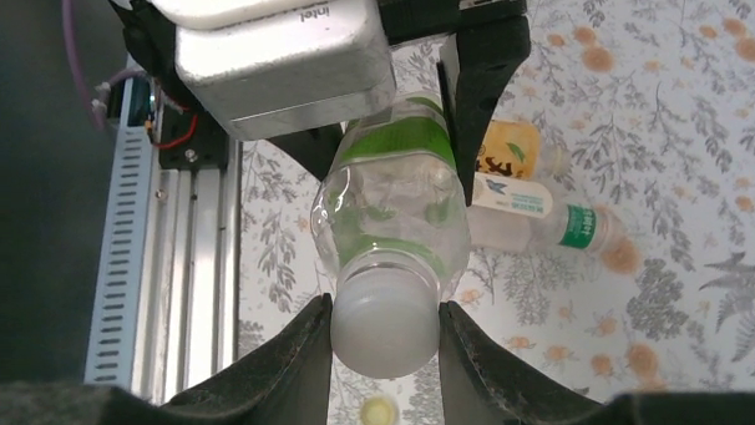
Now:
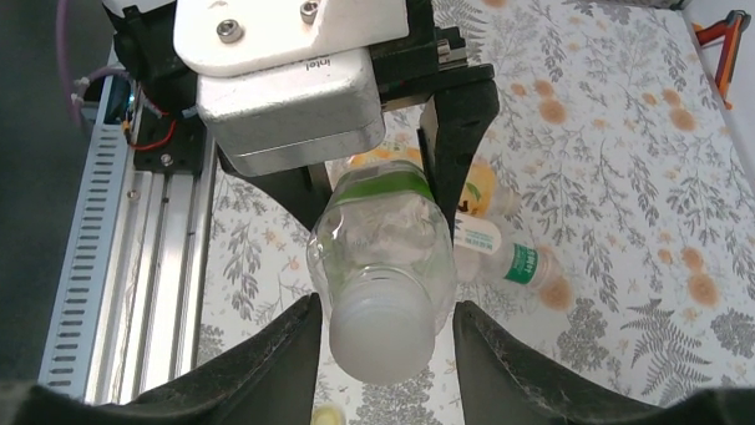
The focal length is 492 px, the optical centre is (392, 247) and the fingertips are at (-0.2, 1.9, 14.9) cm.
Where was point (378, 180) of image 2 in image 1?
[389, 129]
